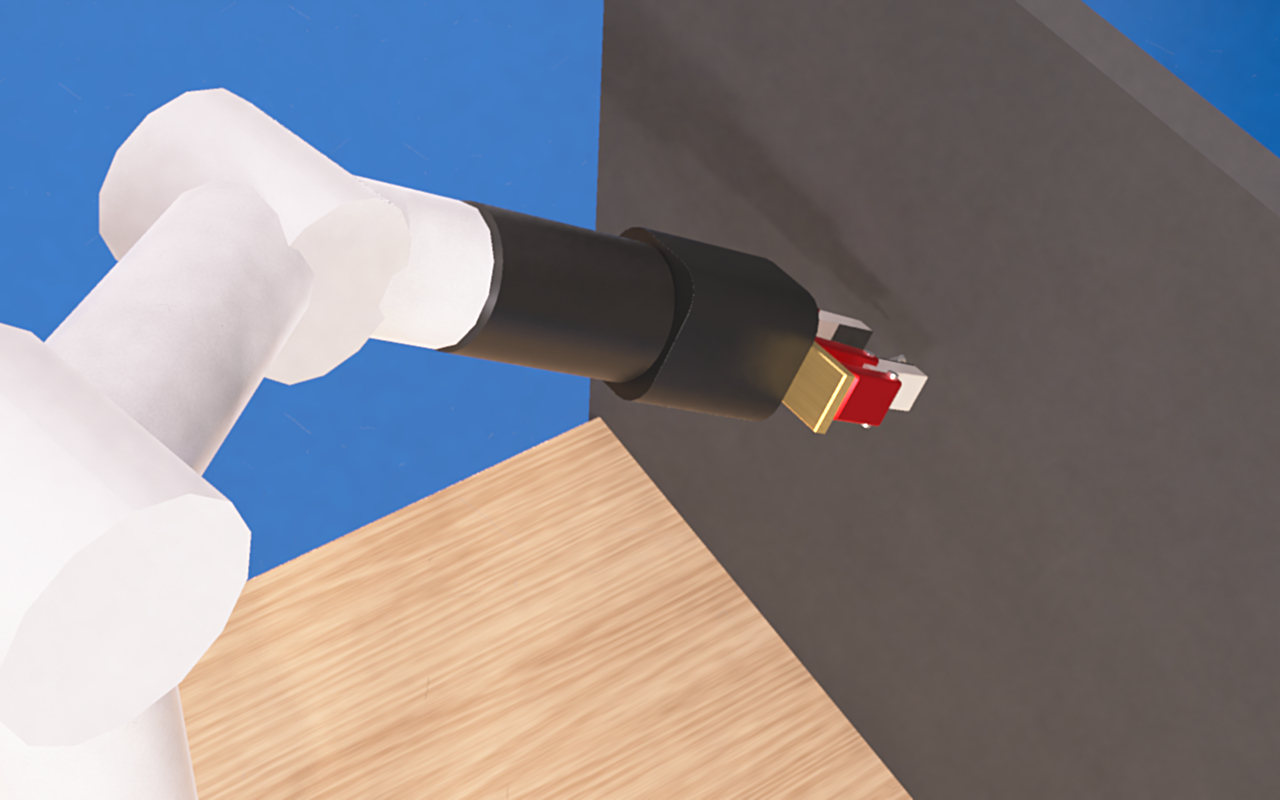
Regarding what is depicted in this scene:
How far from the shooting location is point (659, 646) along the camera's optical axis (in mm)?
1012

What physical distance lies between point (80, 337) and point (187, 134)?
0.419 feet

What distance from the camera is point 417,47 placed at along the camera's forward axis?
2812 mm

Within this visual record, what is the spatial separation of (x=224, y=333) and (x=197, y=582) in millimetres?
87

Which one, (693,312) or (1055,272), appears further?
(1055,272)

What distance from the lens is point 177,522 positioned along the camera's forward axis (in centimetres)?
36.9

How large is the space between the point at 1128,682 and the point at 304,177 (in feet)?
1.33

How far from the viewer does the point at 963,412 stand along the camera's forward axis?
2.526ft

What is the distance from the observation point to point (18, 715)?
363 millimetres

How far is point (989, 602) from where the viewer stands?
81.3 centimetres

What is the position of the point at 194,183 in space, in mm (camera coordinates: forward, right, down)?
(525, -126, -61)

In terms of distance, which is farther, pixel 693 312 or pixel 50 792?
pixel 693 312

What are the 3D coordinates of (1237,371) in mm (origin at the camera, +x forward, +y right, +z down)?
(617, 198, -9)

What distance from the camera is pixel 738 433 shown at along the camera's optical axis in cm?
96.2

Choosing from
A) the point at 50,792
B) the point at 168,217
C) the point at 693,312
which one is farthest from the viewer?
the point at 693,312

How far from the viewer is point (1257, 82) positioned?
284.6 centimetres

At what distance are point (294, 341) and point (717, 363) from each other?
169 millimetres

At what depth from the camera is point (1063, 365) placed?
69.8cm

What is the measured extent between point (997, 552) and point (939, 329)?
103mm

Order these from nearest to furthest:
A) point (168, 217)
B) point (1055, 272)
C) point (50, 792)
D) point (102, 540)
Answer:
point (102, 540) → point (50, 792) → point (168, 217) → point (1055, 272)

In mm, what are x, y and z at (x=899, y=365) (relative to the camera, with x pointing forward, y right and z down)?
(717, 100, -13)

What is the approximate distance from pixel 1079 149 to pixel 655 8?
276 mm
